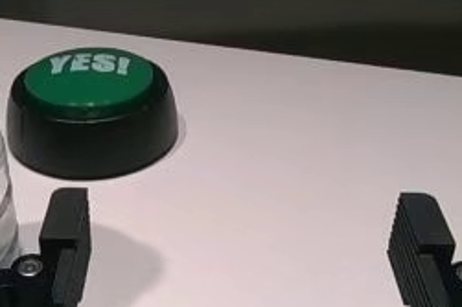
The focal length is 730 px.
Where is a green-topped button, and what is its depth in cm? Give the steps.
Location: (92, 113)
Edge pixels: (8, 113), (175, 113)
Size in pixels = 175 - 8 = 167 px
Physical size ≈ 8.3 cm
Distance = focal length × physical size / size in pixels = 730 × 8.3 / 167 = 36.3 cm
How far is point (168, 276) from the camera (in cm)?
29.7
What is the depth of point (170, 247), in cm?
31.3
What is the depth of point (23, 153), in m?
0.361
